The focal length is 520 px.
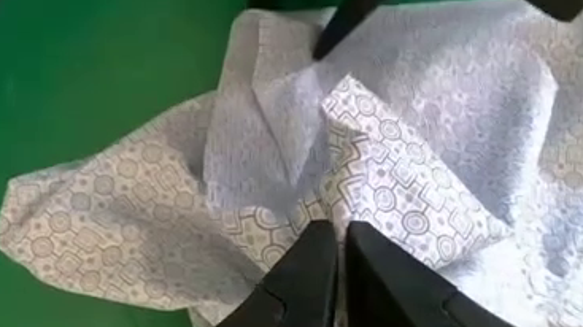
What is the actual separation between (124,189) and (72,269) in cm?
3.1

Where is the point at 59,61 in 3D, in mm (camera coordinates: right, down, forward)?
(-105, -46, 228)

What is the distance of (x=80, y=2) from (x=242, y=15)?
0.077 meters

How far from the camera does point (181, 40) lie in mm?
237

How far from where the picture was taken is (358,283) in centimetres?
8.8

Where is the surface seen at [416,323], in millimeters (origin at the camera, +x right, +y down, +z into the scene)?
(16, 20, 64)

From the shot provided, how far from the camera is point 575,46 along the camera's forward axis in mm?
237

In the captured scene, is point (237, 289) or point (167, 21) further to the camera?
point (167, 21)

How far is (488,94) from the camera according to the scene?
223 millimetres

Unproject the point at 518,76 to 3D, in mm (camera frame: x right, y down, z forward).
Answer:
(99, -38, 227)

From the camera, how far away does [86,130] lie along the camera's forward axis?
22.2cm

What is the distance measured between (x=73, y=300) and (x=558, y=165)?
0.693 ft

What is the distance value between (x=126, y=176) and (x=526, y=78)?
0.568ft

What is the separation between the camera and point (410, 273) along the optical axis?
3.14 inches

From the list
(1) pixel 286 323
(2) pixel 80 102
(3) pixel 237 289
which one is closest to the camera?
(1) pixel 286 323

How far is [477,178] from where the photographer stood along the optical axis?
210mm

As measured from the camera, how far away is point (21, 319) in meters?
0.201

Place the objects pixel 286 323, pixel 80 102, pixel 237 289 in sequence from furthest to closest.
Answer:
pixel 80 102 → pixel 237 289 → pixel 286 323

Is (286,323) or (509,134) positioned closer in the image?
(286,323)

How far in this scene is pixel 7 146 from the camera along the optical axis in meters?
0.216

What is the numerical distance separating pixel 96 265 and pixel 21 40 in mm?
123

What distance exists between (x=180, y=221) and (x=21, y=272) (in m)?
0.084

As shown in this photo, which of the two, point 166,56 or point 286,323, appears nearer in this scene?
point 286,323
